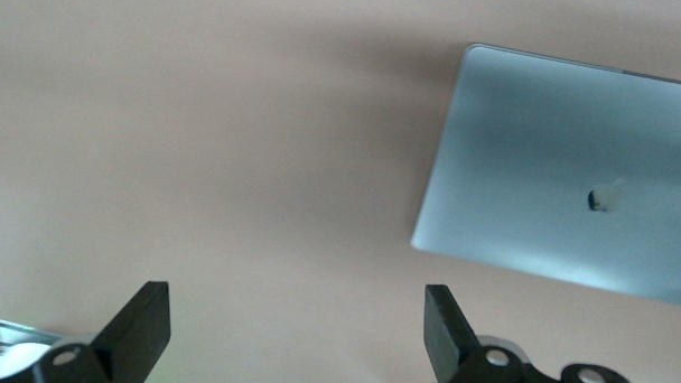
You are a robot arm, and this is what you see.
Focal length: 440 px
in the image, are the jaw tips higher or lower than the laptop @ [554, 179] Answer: lower
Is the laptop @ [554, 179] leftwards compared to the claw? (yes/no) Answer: no
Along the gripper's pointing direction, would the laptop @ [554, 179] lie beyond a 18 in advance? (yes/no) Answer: no
